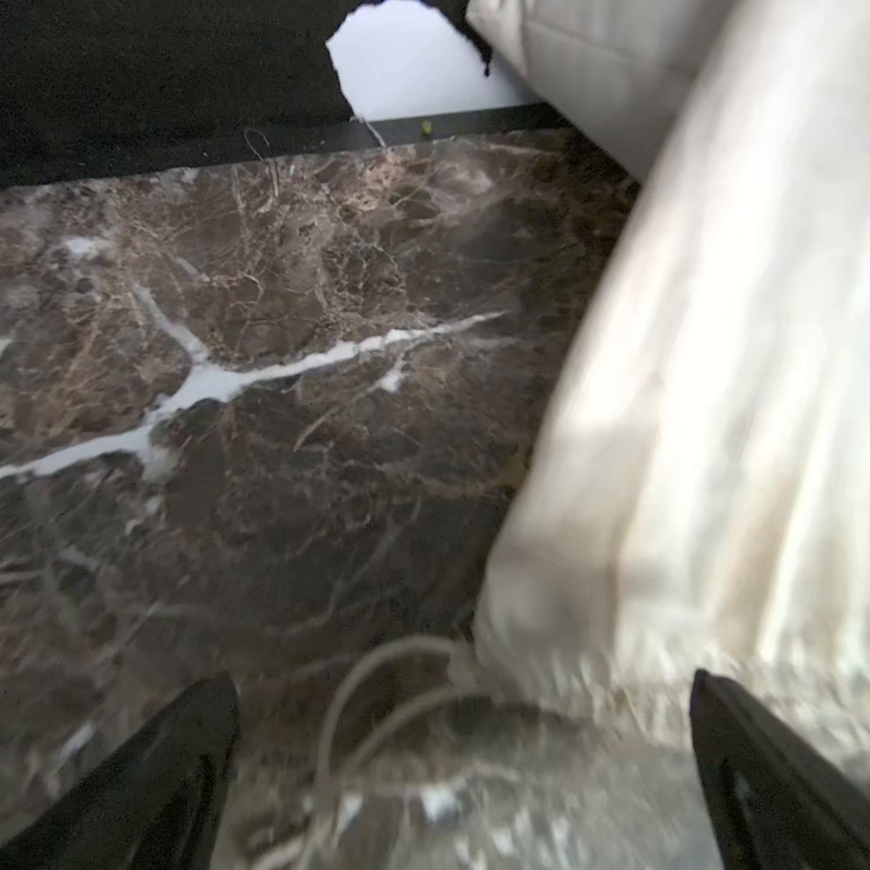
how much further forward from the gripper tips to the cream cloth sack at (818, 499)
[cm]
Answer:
About 3.3 centimeters.
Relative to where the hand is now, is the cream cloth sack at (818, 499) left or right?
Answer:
Right, that's it.
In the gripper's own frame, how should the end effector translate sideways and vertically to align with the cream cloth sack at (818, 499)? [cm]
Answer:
Move the gripper 8.5 centimeters right and 2.1 centimeters up.
